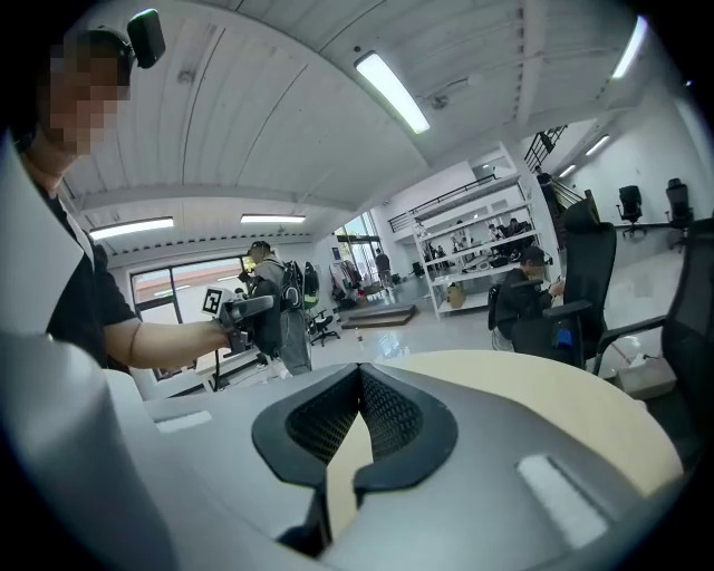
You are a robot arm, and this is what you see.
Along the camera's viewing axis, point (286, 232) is 4.27 metres out.
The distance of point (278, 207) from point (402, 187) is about 2.55 metres.
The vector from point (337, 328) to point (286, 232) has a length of 2.92 metres.
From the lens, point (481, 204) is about 6.20 metres away.
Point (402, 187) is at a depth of 3.22 metres.
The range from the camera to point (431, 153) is 2.45 metres.
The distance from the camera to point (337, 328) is 4.21 metres.
